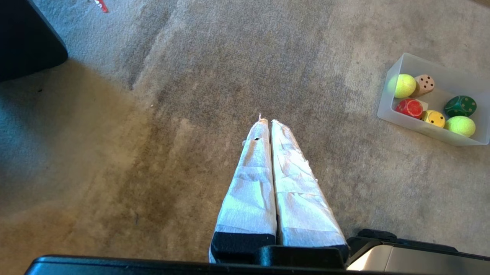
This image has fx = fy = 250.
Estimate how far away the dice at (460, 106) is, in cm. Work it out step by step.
Physical size ~ 5.6 cm
Endpoints: (460, 95), (460, 115)
Size in the image = 115 - 95 = 20 px
Distance = focal length * physical size / size in the image = 250 * 5.6 / 20 = 70.0 cm
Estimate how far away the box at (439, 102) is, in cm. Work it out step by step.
Physical size ~ 19.3 cm
Endpoints: (428, 135), (451, 69)
Size in the image = sqrt((451 - 428)**2 + (135 - 69)**2) = 70 px
Distance = focal length * physical size / size in the image = 250 * 19.3 / 70 = 68.9 cm
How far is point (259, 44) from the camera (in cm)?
72.2
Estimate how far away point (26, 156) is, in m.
0.616
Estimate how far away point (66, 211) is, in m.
0.593
